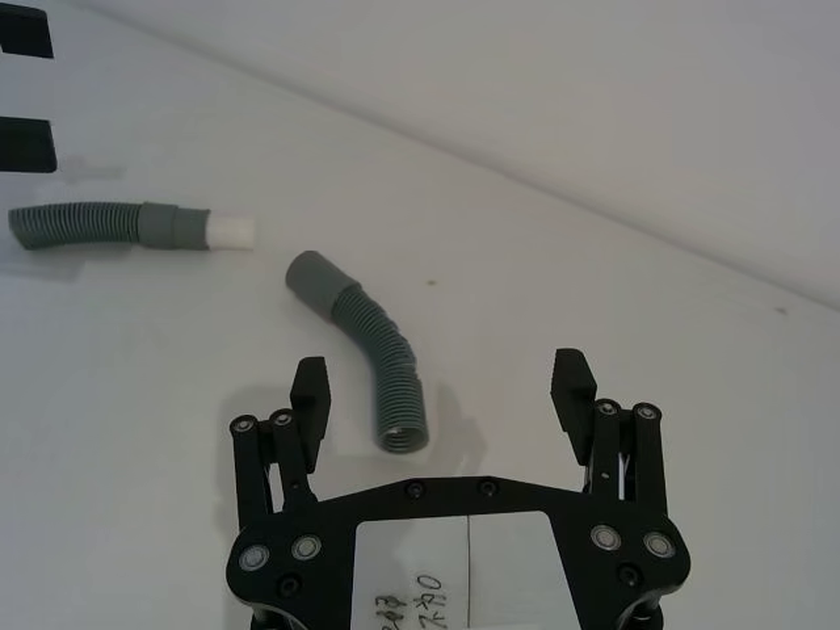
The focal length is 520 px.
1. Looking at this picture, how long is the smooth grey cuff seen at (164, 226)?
The physical length of the smooth grey cuff seen at (164, 226) comes to roughly 0.036 m.
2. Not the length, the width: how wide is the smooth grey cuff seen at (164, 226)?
The estimated width of the smooth grey cuff seen at (164, 226) is 0.024 m.
